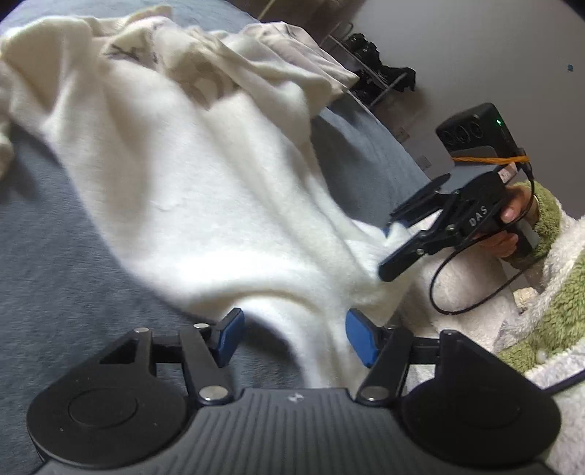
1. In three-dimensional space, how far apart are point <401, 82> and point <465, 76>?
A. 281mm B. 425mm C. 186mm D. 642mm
B
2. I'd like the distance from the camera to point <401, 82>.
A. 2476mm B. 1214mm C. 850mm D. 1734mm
B
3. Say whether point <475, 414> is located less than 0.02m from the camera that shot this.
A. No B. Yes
A
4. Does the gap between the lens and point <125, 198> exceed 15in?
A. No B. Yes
A
